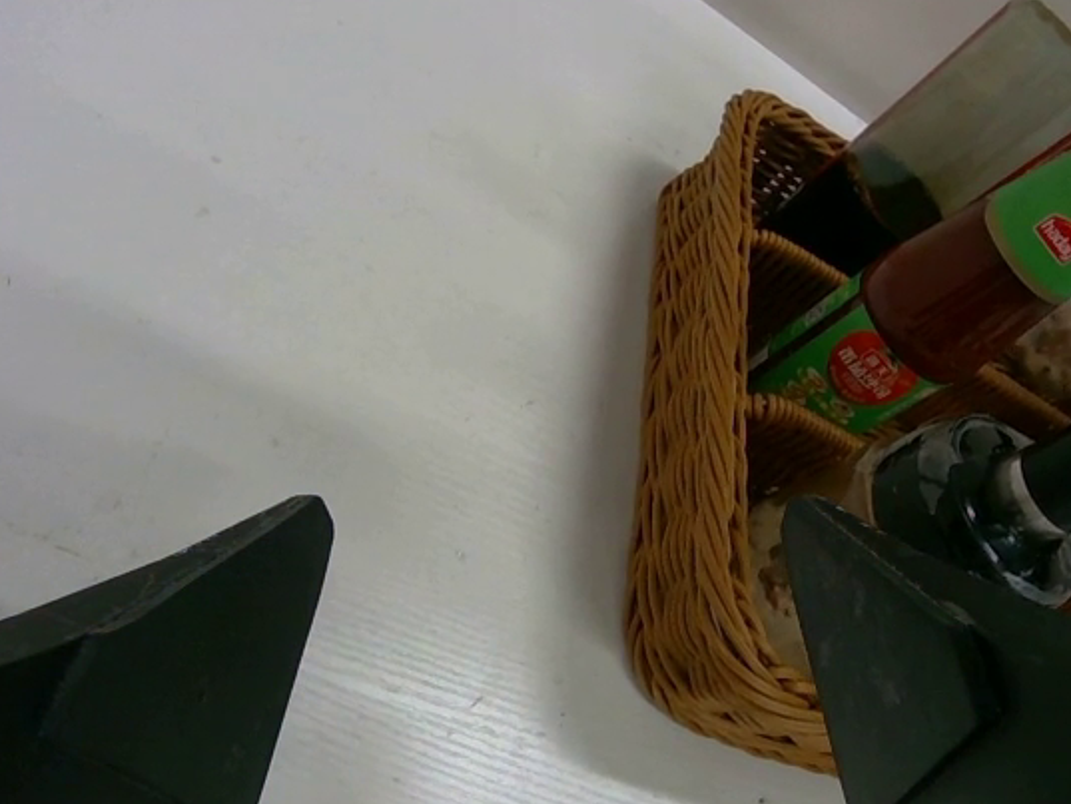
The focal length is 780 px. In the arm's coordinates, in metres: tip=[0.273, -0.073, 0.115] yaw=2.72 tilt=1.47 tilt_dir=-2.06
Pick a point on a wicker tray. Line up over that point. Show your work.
Wicker tray: at (732, 282)
Going straight down, the gripper lands at: (376, 651)
Offset right in the picture ≈ 0.094 m
Offset up in the picture ≈ 0.135 m
Picture right, in the arm's axes = (cos(yaw), sin(yaw)) = (cos(2.72), sin(2.72)) = (-0.912, 0.409)
Picture up, in the arm's axes = (-sin(yaw), cos(yaw)) = (-0.409, -0.912)
Move = offset right × picture right + offset up × picture up = 0.094 × (-0.912, 0.409) + 0.135 × (-0.409, -0.912) = (-0.141, -0.085) m
Goal = tip + move = (0.273, -0.073) + (-0.141, -0.085) = (0.132, -0.158) m
Length of the move = √((-0.141)² + (-0.085)²) = 0.165 m
Lined up before moving (within 0.02 m)? 0.165 ≥ 0.02, so no
